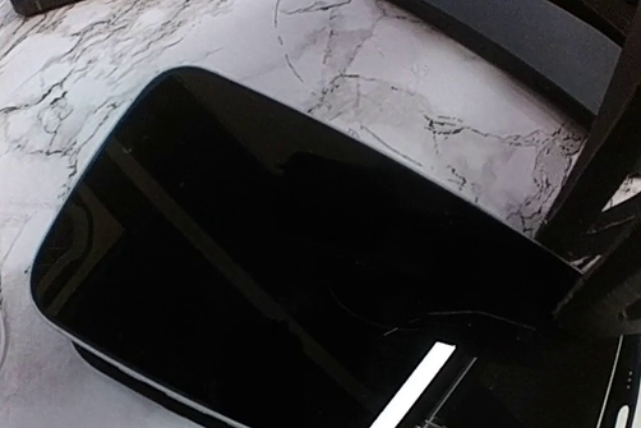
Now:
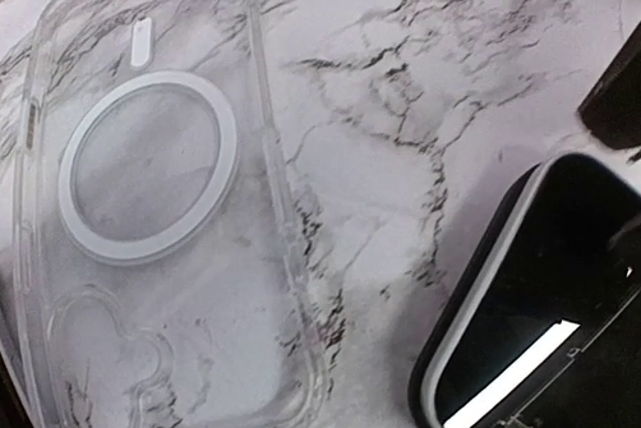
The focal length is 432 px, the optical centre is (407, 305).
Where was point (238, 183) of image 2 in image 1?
out of view
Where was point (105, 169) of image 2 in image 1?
out of view
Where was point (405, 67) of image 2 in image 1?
[64, 94]
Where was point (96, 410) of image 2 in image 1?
out of view
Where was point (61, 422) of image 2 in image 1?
out of view
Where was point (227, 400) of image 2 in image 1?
out of view
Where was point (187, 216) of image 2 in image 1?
out of view
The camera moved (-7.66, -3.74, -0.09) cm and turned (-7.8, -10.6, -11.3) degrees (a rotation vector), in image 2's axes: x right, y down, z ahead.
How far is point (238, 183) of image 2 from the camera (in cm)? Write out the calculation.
Same point in image 1: out of view, so can't triangulate
Depth ≈ 9.8 cm
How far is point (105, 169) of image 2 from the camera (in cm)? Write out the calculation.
Same point in image 1: out of view, so can't triangulate
Depth ≈ 9.3 cm
